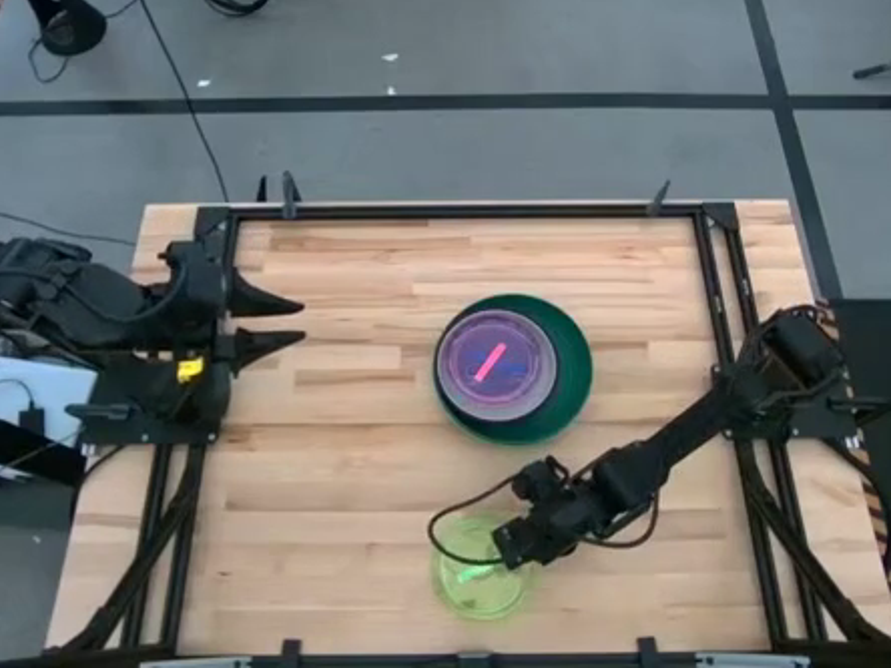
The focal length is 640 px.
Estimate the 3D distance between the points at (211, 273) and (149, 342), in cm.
9.0
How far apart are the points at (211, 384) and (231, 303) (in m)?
0.12
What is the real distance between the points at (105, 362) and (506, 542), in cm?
58.0
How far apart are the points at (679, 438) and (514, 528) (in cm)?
26.4
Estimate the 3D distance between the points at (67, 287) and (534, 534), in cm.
55.7
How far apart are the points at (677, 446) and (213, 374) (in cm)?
49.1
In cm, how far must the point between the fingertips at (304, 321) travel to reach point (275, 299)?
3.6
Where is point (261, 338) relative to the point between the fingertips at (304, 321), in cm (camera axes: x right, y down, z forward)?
-3.1, 1.5, -4.0
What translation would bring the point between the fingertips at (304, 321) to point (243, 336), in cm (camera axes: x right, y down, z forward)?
-4.2, 1.2, -5.8
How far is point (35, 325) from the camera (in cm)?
52.5
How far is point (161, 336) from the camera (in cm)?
57.9
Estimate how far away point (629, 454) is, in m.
0.74
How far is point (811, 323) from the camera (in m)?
0.68
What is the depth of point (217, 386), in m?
0.56
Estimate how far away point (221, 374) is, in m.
0.56
